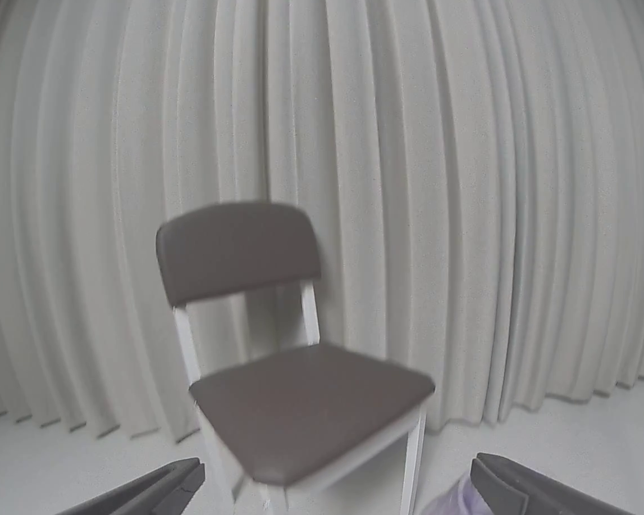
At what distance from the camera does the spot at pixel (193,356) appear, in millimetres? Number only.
574

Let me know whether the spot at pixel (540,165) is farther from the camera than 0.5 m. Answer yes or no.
yes

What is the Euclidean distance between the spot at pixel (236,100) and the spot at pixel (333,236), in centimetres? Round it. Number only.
49

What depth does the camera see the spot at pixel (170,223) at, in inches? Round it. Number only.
22

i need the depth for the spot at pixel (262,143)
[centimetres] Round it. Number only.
84

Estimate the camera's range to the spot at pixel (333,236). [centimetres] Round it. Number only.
87

